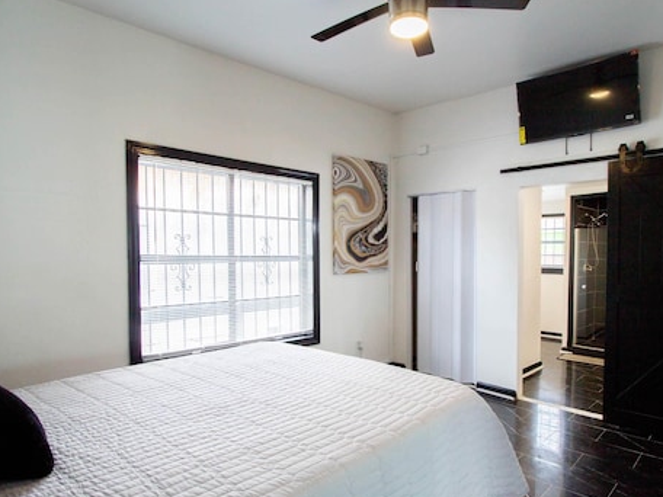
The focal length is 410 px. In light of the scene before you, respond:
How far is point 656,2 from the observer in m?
2.44

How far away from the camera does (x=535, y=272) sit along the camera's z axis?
4540 millimetres

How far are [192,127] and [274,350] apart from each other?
5.90 feet

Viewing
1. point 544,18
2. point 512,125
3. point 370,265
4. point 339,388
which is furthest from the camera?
point 370,265

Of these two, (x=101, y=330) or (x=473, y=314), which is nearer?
(x=101, y=330)

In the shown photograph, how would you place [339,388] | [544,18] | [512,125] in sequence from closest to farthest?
[339,388]
[544,18]
[512,125]

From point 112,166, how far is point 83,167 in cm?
17

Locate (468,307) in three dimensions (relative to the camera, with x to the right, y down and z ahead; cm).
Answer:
(148, 64, 422)

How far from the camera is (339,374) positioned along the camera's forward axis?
2.19m

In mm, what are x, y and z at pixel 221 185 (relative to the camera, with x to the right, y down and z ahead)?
(-878, -506, 3468)

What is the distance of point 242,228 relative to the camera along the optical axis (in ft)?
11.8

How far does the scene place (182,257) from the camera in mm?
3223

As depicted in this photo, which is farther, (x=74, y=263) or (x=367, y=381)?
(x=74, y=263)

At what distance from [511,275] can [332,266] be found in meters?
1.77

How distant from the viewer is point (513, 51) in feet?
10.4

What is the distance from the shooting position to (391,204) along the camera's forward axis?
15.8 feet

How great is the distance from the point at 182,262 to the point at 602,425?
11.8 ft

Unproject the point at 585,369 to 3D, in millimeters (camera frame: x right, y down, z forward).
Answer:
(3070, 1469, 4600)

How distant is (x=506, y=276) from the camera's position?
385cm

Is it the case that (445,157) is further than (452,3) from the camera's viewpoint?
Yes

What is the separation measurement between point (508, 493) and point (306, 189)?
3.04 meters

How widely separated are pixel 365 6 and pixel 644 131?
7.75 feet

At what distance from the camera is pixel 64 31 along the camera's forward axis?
9.03 feet
